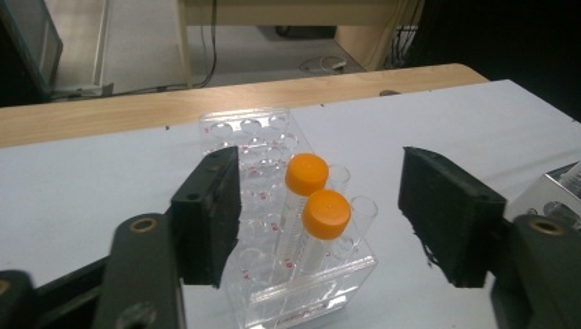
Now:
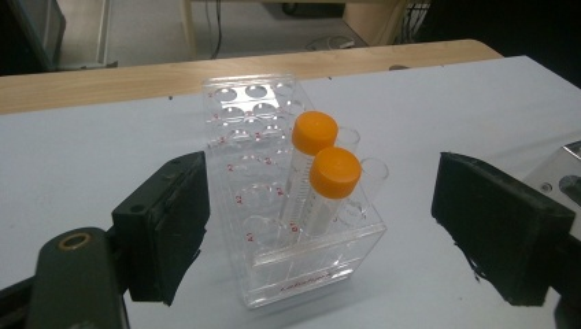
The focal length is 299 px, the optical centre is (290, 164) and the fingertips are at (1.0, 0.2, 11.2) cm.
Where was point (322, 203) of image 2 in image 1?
[315, 243]
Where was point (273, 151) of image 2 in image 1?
[268, 186]
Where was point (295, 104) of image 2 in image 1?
[288, 137]
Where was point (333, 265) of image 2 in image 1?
[328, 297]
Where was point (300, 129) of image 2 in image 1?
[293, 172]
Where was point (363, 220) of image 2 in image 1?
[356, 253]
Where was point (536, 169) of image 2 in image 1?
[522, 194]
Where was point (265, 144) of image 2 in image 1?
[260, 178]
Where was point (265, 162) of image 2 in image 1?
[260, 197]
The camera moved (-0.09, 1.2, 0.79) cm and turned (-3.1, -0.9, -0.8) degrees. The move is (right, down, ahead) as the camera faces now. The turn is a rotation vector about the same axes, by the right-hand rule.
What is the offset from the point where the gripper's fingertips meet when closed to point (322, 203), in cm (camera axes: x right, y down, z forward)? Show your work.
Same point in image 1: (315, 243)
Lens distortion: small
Corrected for the turn = (315, 243) rotated by (3.1, 0.9, 0.8) degrees = (318, 226)
Disparity in y = 226 − 203 = 23 px
Pixels from centre = 226 − 164 = 62 px
Depth = (focal length × move down − pixels from centre × move ahead) ÷ disparity = (299 × 1.2 − 62 × 0.79) ÷ 23 = (358.8 − 48.98) ÷ 23 = 309.82 ÷ 23 = 13.5 cm
Right of the camera = (x − centre x) × depth ÷ focal length = (322 − 290) × 13.5 ÷ 299 = 1.4 cm
Down from the camera = (y − centre y) × depth ÷ focal length = (203 − 164) × 13.5 ÷ 299 = 1.8 cm
Offset = (right, down, depth) − fingertips = (1.4, 1.8, 13.5) − (1.0, 0.2, 11.2) = (0.4, 1.6, 2.3) cm
Would the fingertips close on that exact spot? no
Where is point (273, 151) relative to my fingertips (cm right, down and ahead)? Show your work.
Same point in image 1: (268, 186)
Lens distortion: small
Corrected for the turn = (268, 186) rotated by (3.1, 0.9, 0.8) degrees = (273, 169)
Disparity in y = 169 − 151 = 18 px
Pixels from centre = 169 − 164 = 5 px
Depth = (focal length × move down − pixels from centre × move ahead) ÷ disparity = (299 × 1.2 − 5 × 0.79) ÷ 18 = (358.8 − 3.95) ÷ 18 = 354.85 ÷ 18 = 19.7 cm
Right of the camera = (x − centre x) × depth ÷ focal length = (273 − 290) × 19.7 ÷ 299 = -1.1 cm
Down from the camera = (y − centre y) × depth ÷ focal length = (151 − 164) × 19.7 ÷ 299 = -0.9 cm
Offset = (right, down, depth) − fingertips = (-1.1, -0.9, 19.7) − (1.0, 0.2, 11.2) = (-2.1, -1.1, 8.5) cm
Would the fingertips close on that exact spot? no
